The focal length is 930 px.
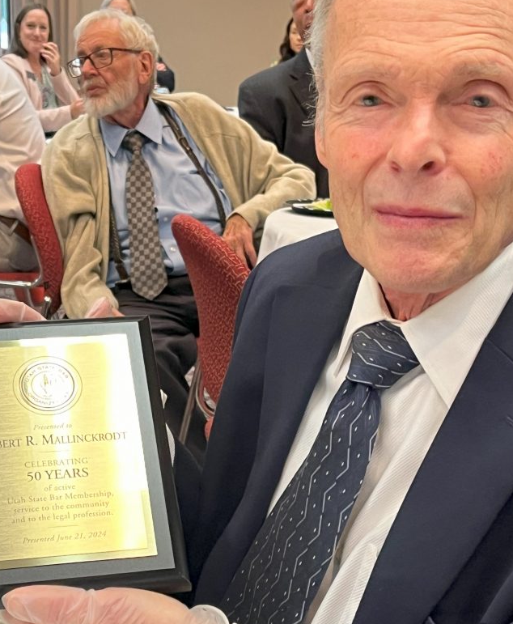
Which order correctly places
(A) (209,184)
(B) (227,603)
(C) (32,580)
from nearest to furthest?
(C) (32,580)
(B) (227,603)
(A) (209,184)

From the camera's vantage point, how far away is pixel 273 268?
4.38 feet

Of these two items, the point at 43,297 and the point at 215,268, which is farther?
the point at 43,297

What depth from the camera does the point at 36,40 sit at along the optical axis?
24.9 feet

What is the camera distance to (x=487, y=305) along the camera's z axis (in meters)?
1.01

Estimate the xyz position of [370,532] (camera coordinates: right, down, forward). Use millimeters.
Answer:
(125, 242, 1017)

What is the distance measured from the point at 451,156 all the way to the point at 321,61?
0.24 m

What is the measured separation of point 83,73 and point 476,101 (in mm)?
2970

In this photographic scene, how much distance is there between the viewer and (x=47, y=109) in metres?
6.96

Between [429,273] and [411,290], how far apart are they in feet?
0.11

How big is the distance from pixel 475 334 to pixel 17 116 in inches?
147

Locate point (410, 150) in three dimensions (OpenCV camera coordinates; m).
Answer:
(0.15, -0.16, 0.94)

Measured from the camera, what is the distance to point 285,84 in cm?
438

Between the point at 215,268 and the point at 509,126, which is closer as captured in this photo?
the point at 509,126

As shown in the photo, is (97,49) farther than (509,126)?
Yes

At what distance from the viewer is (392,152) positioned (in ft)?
3.15

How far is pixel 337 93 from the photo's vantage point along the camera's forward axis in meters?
1.03

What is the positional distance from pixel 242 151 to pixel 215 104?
253 mm

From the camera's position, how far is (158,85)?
26.5 feet

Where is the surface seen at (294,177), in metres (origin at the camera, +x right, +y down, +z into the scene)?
(0.15, -0.53, 3.72)

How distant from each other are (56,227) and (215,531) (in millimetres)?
2323

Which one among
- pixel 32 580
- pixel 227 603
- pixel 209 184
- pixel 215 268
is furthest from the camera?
pixel 209 184

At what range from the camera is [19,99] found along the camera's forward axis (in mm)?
4370
